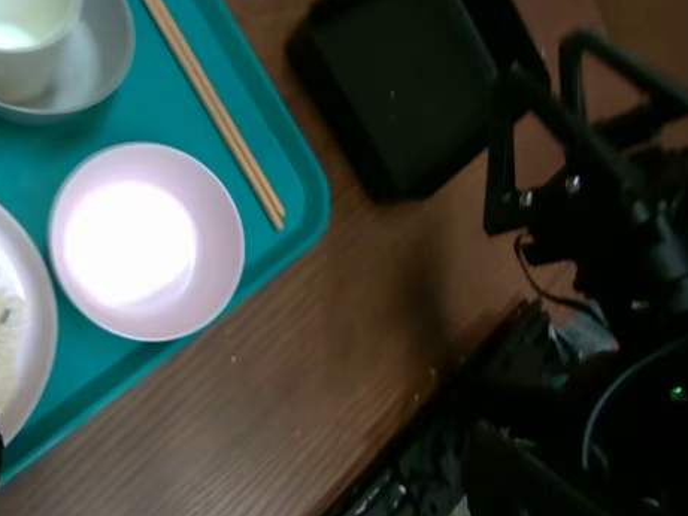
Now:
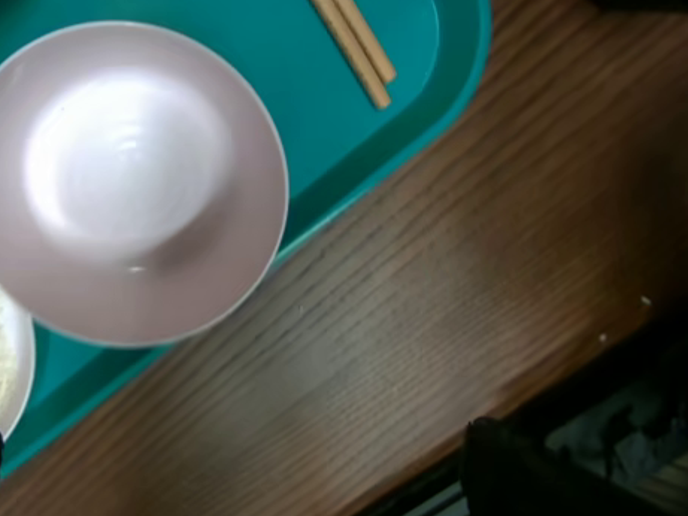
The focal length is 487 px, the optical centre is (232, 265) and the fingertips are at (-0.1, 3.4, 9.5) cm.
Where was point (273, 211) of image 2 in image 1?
[232, 268]
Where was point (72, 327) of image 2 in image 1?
[109, 324]
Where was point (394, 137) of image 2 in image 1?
[287, 246]
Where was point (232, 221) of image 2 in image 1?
[203, 274]
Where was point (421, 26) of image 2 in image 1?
[295, 188]
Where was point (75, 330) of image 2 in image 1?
[112, 326]
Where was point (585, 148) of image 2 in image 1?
[382, 273]
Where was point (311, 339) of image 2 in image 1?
[239, 386]
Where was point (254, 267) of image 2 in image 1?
[216, 303]
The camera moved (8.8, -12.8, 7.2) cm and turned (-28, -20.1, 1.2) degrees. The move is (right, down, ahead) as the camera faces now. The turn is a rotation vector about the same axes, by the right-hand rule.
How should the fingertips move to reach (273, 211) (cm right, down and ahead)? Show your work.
Match in image 1: (232, 268)
Lens distortion: small
With the camera's turn undone = (232, 268) rotated by (28, 20.1, -1.2) degrees = (424, -5)
Disparity in y = -5 - 211 = -216 px
Pixels from centre = -5 - 265 = -270 px
Depth = (focal length * move down - pixels from centre * move ahead) / disparity = (487 * (-12.8) - (-270) * 7.2) / (-216) = (-6233.6 - (-1944)) / (-216) = -4289.6 / (-216) = 19.9 cm
Right of the camera = (x - centre x) * depth / focal length = (273 - 232) * 19.9 / 487 = 1.7 cm
Down from the camera = (y - centre y) * depth / focal length = (211 - 265) * 19.9 / 487 = -2.2 cm
From the fingertips = (right, down, depth) - fingertips = (1.7, -2.2, 19.9) - (-0.1, 3.4, 9.5) = (1.8, -5.6, 10.4) cm
Would the fingertips close on that exact spot? no
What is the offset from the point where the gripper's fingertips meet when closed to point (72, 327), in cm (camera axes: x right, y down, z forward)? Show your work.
Match in image 1: (109, 324)
Lens distortion: small
With the camera's turn undone = (109, 324) rotated by (28, 20.1, -1.2) degrees = (283, 77)
Disparity in y = 77 - 327 = -250 px
Pixels from centre = 77 - 265 = -188 px
Depth = (focal length * move down - pixels from centre * move ahead) / disparity = (487 * (-12.8) - (-188) * 7.2) / (-250) = (-6233.6 - (-1353.6)) / (-250) = -4880 / (-250) = 19.5 cm
Right of the camera = (x - centre x) * depth / focal length = (72 - 232) * 19.5 / 487 = -6.4 cm
Down from the camera = (y - centre y) * depth / focal length = (327 - 265) * 19.5 / 487 = 2.5 cm
From the fingertips = (right, down, depth) - fingertips = (-6.4, 2.5, 19.5) - (-0.1, 3.4, 9.5) = (-6.3, -0.9, 10.0) cm
Would the fingertips close on that exact spot? no
